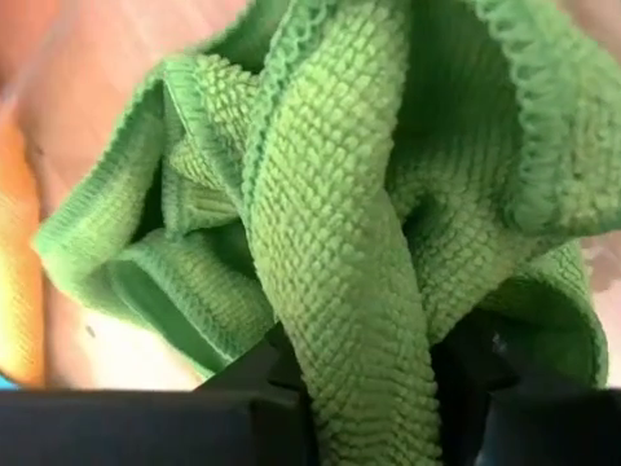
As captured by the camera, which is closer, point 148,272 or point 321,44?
point 321,44

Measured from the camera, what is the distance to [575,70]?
0.197 ft

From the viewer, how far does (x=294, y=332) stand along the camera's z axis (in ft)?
0.224

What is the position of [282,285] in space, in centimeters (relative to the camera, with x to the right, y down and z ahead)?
(-0.4, 0.9, 6.9)

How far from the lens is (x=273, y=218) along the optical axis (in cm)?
6.9

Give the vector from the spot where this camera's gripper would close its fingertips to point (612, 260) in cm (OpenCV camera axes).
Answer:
(7.9, -1.1, 1.7)

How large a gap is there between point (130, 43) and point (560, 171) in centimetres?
16.2

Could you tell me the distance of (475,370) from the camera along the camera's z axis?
6.4cm

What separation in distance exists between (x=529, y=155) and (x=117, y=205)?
100mm

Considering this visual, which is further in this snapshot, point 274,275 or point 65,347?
point 65,347

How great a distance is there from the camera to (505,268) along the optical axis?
7.4cm

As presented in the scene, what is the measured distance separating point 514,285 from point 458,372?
0.096 feet

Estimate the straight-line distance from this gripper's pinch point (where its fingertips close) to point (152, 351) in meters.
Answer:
0.124

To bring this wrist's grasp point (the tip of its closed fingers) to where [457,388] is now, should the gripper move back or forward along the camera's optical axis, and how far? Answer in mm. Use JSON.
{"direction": "back", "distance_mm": 40}

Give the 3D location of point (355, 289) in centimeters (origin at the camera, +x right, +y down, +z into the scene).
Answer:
(0.7, 0.9, 6.5)

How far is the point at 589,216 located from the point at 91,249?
12.1cm

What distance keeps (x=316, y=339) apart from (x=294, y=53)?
45 mm

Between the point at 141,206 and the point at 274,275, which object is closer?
the point at 274,275

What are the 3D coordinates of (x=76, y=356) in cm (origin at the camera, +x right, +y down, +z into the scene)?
(-11.2, 6.0, 20.6)

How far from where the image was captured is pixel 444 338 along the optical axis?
76 mm

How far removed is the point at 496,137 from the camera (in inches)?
2.68

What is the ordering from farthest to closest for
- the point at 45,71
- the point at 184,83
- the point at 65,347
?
the point at 65,347 > the point at 45,71 > the point at 184,83

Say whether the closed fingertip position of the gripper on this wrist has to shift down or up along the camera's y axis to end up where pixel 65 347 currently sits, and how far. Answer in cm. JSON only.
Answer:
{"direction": "down", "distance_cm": 3.5}

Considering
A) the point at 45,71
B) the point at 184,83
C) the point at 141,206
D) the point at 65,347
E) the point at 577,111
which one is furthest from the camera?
the point at 65,347

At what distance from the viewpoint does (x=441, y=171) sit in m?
0.073

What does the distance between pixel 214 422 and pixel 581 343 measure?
88mm

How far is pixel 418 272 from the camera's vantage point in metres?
0.077
